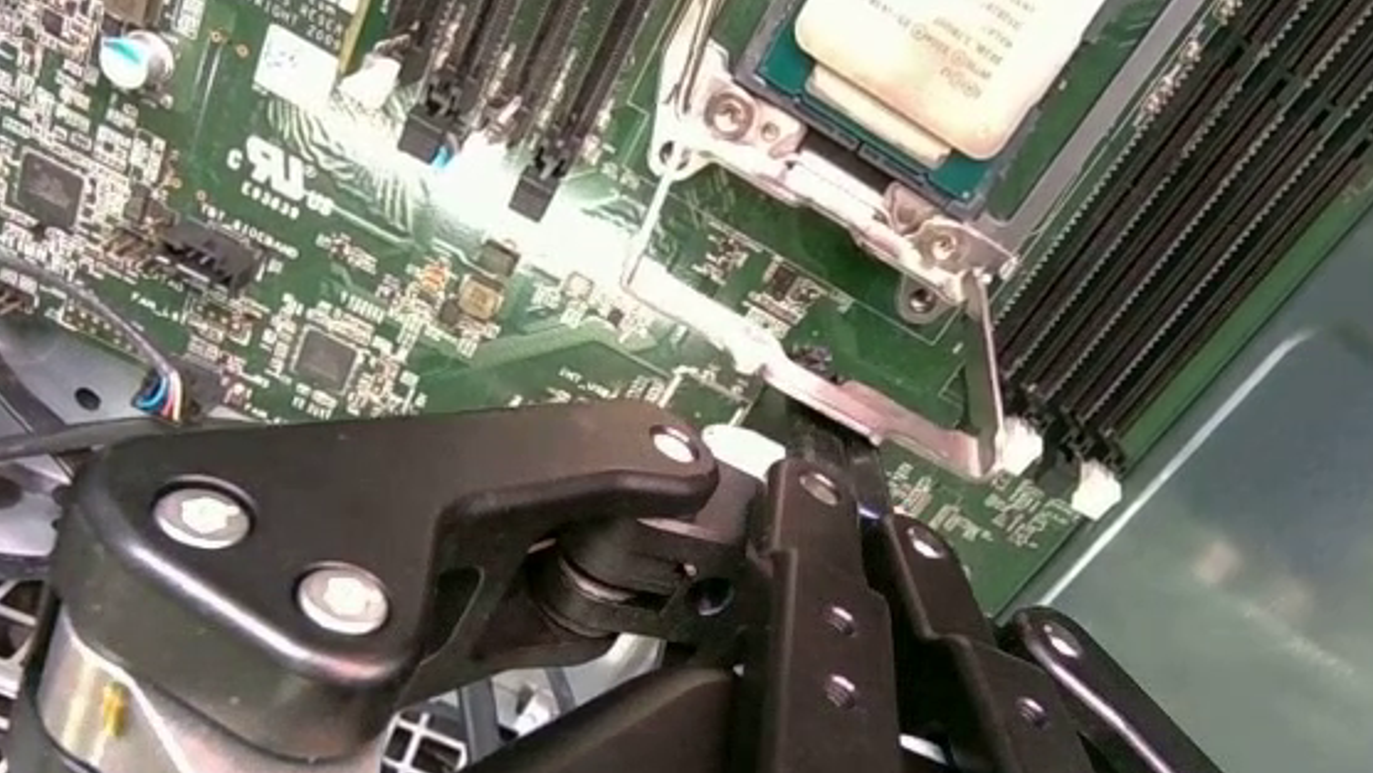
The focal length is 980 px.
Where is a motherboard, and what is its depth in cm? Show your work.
Location: (964, 179)
Opposite edges: (20, 258), (1319, 258)
Size in pixels = 1319 − 20 = 1299 px
Real size ≈ 25.7 cm
Depth = focal length × real size ÷ size in pixels = 980 × 25.7 ÷ 1299 = 19.4 cm
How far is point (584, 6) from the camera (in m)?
0.167
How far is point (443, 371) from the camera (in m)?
0.207
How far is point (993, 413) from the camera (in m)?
0.187
